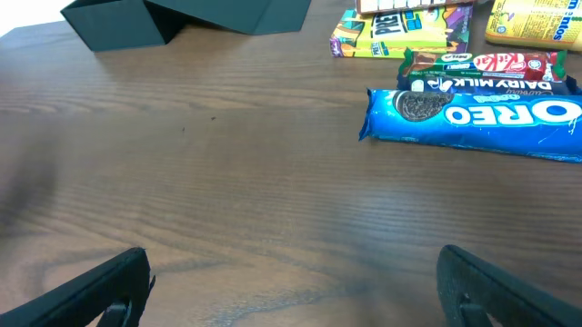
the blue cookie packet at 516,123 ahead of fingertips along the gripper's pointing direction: 13.6 centimeters
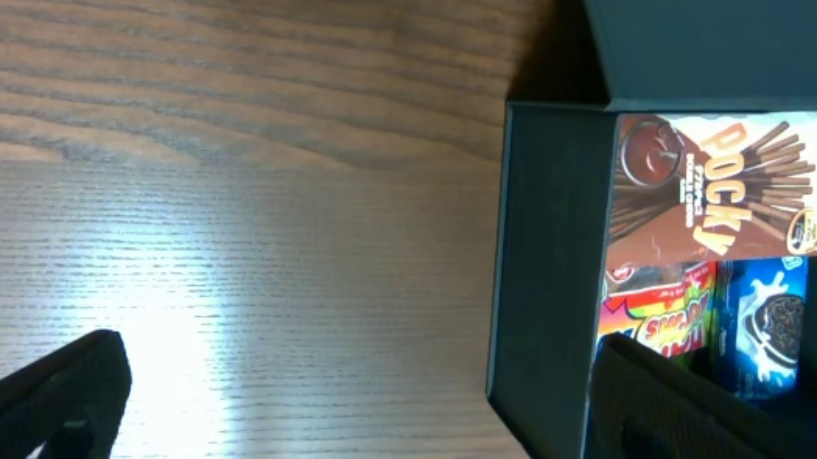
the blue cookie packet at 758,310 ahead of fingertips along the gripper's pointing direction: 15.2 centimeters
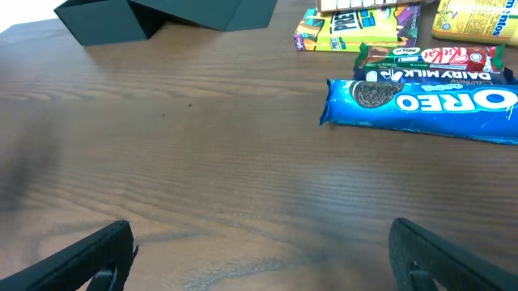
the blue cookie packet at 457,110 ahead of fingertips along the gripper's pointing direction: 13.6 centimeters
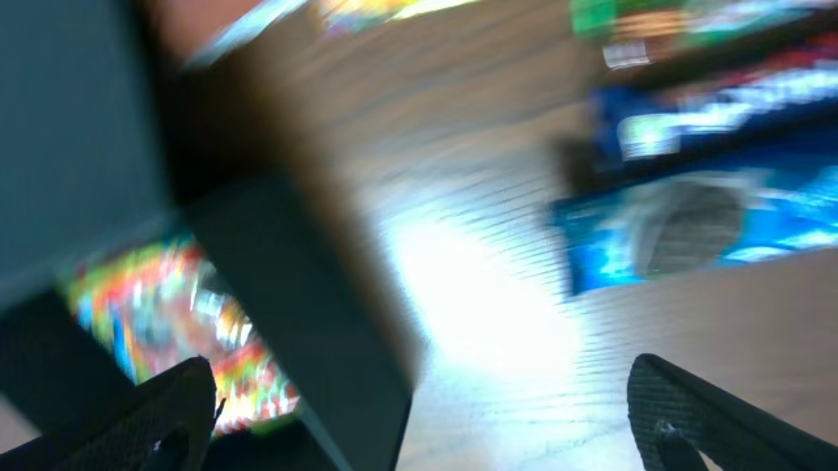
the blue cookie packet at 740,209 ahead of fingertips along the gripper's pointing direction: 7.5 centimeters
